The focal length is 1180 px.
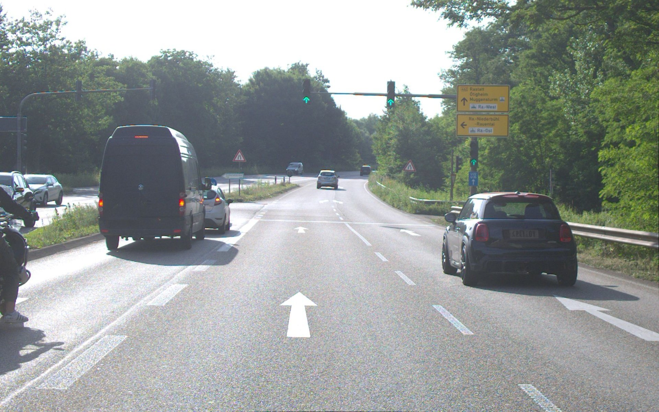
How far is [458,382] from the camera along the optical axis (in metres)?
9.35

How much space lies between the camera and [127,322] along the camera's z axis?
516 inches

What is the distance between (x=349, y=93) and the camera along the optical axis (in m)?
51.9

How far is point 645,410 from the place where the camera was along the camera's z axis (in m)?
8.29

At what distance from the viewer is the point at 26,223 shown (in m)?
12.5

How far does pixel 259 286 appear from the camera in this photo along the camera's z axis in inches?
696

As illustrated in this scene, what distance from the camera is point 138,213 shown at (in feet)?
85.2

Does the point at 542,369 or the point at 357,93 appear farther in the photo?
the point at 357,93

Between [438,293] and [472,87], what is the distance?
1395 inches

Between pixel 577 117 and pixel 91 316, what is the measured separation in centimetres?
6414

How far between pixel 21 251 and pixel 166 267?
29.6 feet

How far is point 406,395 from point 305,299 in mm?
7078

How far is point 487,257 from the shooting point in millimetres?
16813

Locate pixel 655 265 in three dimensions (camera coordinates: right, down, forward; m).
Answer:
(6.22, 1.20, 22.28)

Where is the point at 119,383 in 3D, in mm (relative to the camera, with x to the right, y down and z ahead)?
(-1640, 1422, 9265)

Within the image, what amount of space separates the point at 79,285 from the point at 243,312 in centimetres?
435

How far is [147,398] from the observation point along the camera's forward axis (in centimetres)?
844

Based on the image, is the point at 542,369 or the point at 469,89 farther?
the point at 469,89

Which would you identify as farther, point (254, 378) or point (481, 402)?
point (254, 378)

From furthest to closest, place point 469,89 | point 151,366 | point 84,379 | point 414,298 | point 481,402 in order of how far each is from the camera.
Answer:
point 469,89, point 414,298, point 151,366, point 84,379, point 481,402

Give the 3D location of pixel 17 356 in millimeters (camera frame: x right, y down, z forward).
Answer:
(-2770, 1378, 10519)

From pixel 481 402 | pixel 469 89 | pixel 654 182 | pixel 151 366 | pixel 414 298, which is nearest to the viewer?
pixel 481 402

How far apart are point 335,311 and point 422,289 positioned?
3.32m
